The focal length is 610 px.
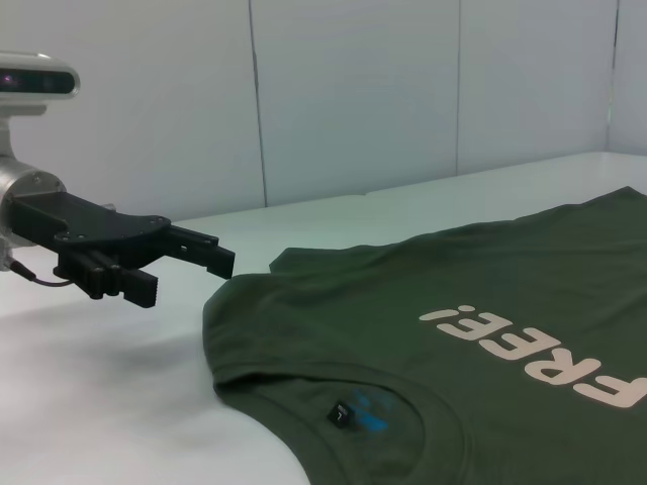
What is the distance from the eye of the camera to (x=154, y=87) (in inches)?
33.32

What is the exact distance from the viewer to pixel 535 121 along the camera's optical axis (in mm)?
1199

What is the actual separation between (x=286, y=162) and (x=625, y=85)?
73.1 cm

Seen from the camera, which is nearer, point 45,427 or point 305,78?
point 45,427

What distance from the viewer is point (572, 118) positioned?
1243mm

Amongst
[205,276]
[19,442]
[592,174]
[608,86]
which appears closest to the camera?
[19,442]

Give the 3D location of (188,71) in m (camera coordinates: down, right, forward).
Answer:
(-0.243, -0.197, 0.863)

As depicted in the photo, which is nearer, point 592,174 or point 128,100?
point 128,100

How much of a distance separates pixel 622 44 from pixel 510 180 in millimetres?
420

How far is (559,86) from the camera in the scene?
3.948 ft

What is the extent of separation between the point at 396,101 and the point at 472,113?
0.170m

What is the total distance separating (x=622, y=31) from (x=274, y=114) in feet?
2.441

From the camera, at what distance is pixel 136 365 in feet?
1.466

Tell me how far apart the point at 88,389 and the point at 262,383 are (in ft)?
0.399

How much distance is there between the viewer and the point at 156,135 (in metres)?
0.863

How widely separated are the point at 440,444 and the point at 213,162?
0.671 meters

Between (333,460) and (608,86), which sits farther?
(608,86)

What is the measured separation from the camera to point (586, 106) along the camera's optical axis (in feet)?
4.102

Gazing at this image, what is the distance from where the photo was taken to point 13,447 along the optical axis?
35.7cm

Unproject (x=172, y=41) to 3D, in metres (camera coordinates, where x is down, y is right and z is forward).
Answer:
(-0.277, -0.215, 0.844)

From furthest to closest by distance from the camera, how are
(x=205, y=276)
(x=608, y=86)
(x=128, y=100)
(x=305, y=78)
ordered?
(x=608, y=86), (x=305, y=78), (x=128, y=100), (x=205, y=276)

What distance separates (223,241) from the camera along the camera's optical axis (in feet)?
2.504

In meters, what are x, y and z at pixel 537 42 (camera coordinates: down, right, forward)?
(-0.375, 0.386, 1.149)
